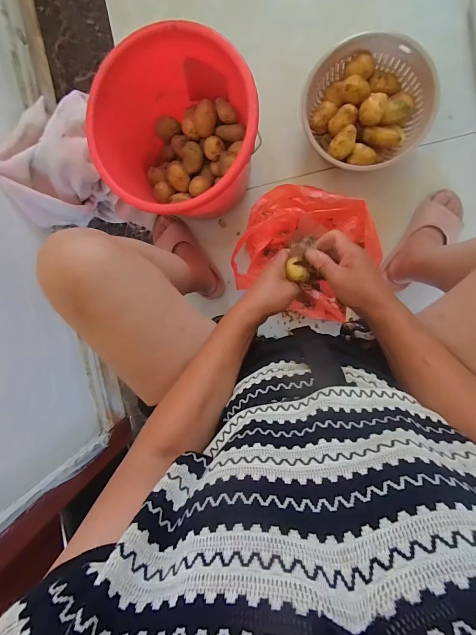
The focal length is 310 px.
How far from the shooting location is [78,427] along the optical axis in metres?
0.68

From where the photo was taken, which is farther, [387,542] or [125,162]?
[125,162]

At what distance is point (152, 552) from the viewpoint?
20.8cm

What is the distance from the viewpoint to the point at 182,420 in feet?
1.15

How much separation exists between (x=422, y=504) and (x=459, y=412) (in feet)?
0.54

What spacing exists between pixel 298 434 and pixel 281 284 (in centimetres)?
20.5

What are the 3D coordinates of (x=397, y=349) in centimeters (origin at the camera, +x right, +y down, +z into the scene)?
(18.7, 3.7, 35.9)

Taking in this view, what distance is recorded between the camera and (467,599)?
5.99 inches

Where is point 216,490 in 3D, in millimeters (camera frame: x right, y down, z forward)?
(-16, 128, 227)

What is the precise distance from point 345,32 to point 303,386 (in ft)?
2.98

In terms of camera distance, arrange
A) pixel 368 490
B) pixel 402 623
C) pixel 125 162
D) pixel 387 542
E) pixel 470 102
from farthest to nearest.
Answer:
pixel 470 102, pixel 125 162, pixel 368 490, pixel 387 542, pixel 402 623

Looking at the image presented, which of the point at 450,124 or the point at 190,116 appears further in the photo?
the point at 450,124

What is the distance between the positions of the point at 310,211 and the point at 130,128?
393 millimetres

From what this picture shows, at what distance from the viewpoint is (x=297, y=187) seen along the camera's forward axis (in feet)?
2.28

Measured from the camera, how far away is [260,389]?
352 millimetres

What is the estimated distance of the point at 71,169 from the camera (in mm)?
638

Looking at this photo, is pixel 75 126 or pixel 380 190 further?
pixel 380 190

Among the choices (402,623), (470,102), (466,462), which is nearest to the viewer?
(402,623)

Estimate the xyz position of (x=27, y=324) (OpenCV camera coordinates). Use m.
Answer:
(-0.413, 0.014, 0.601)

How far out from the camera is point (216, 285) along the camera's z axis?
0.75 meters

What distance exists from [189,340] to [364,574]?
29.2 cm

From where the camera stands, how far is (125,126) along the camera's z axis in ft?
1.87

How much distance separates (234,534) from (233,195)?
0.65 metres
